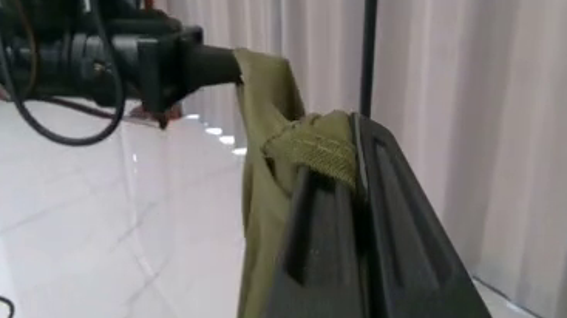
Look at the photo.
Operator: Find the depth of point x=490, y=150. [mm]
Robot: 1499 millimeters
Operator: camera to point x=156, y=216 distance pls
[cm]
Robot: 213.8 centimeters
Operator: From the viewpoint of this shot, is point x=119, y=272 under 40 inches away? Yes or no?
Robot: No
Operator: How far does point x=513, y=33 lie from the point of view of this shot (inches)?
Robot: 53.1 inches
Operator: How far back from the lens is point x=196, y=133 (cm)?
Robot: 307.6 centimeters
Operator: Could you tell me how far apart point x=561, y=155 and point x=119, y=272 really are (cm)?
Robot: 146.1 centimeters
